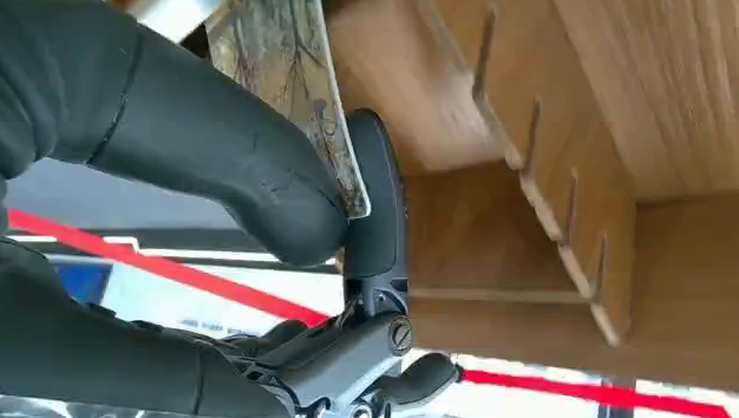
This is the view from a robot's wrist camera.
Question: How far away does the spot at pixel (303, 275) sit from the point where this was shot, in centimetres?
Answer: ~363.4 cm

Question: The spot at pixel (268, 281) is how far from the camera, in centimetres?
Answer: ~384.8 cm

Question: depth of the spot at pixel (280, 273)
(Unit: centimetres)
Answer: ~378.6 cm

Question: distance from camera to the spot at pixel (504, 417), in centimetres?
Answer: ~357.4 cm

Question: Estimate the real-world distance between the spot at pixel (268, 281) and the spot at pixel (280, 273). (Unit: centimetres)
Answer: ~13.9 cm

